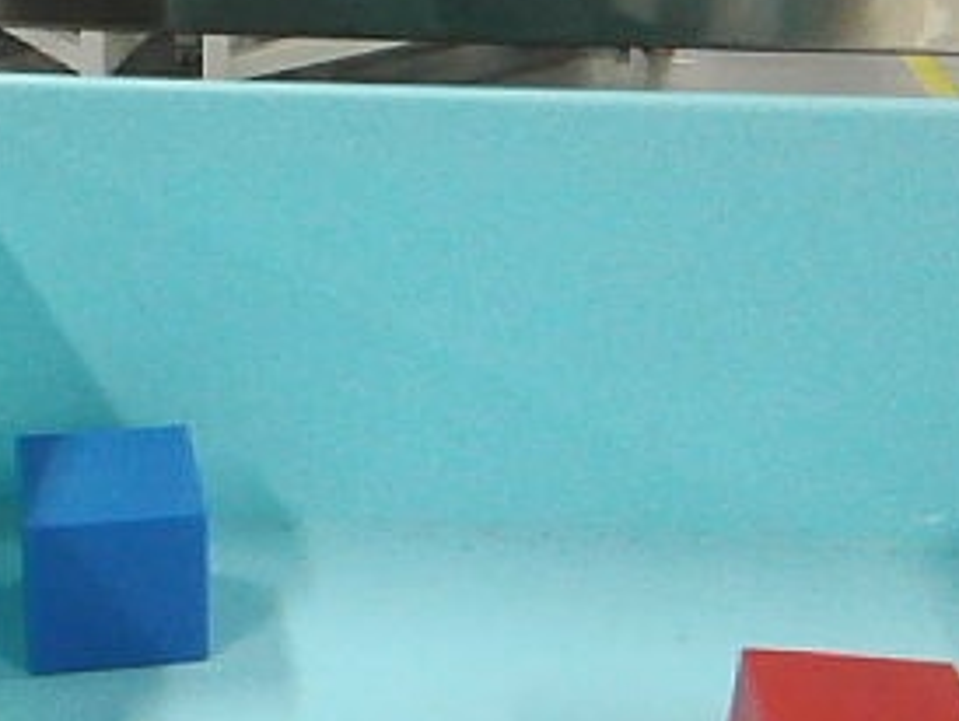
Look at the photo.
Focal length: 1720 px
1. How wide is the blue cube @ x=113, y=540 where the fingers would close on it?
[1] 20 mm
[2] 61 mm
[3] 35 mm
[3] 35 mm
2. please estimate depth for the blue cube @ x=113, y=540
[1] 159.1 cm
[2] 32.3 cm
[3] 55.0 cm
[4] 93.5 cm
[2] 32.3 cm
